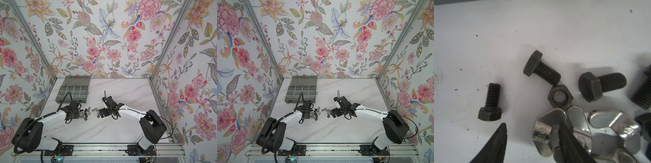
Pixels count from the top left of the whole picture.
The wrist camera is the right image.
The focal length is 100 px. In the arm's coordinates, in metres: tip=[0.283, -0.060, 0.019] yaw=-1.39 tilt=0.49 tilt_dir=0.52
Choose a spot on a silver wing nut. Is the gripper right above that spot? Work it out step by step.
Silver wing nut: at (544, 130)
Spot straight below the gripper: (532, 129)
Gap right in the picture ≈ 0.012 m
Gap up in the picture ≈ 0.002 m
Picture right, in the arm's axes = (cos(yaw), sin(yaw)) = (cos(-1.39), sin(-1.39)) = (0.180, -0.984)
Picture up, in the arm's axes = (-sin(yaw), cos(yaw)) = (0.984, 0.180)
Move = gap right × picture right + gap up × picture up = 0.012 × (0.180, -0.984) + 0.002 × (0.984, 0.180) = (0.004, -0.011) m
New position = tip + move = (0.283, -0.060) + (0.004, -0.011) = (0.287, -0.071) m
Distance to move = √(0.004² + (-0.011)²) = 0.012 m
Lined up (within 0.02 m)? 0.012 < 0.02, so yes
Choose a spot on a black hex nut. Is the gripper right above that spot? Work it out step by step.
Black hex nut: at (560, 96)
Spot straight below the gripper: (532, 129)
Gap right in the picture ≈ 0.028 m
Gap up in the picture ≈ 0.029 m
Picture right, in the arm's axes = (cos(yaw), sin(yaw)) = (cos(-1.39), sin(-1.39)) = (0.180, -0.984)
Picture up, in the arm's axes = (-sin(yaw), cos(yaw)) = (0.984, 0.180)
Move = gap right × picture right + gap up × picture up = 0.028 × (0.180, -0.984) + 0.029 × (0.984, 0.180) = (0.034, -0.022) m
New position = tip + move = (0.283, -0.060) + (0.034, -0.022) = (0.317, -0.082) m
Distance to move = √(0.034² + (-0.022)²) = 0.040 m
Lined up (within 0.02 m)? 0.040 ≥ 0.02, so no
